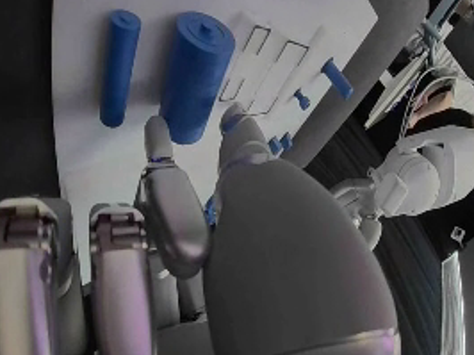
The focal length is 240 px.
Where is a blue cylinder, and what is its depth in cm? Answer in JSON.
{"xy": [204, 47], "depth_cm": 10.9}
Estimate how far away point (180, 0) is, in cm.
11.4
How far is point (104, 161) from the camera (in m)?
0.165
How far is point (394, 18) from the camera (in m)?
0.331
